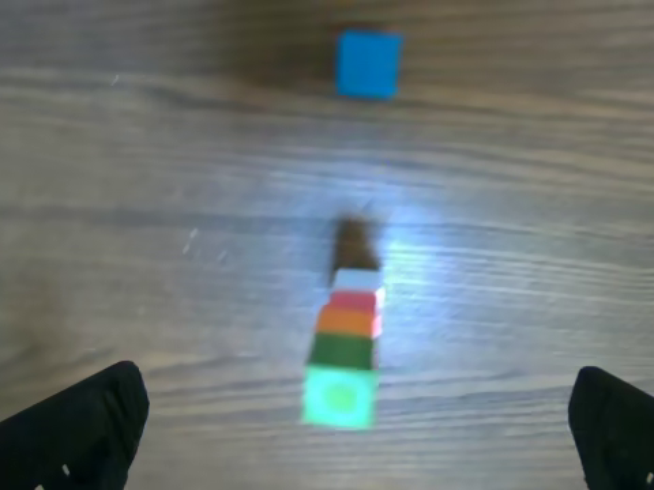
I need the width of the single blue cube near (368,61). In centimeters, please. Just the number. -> 2.9
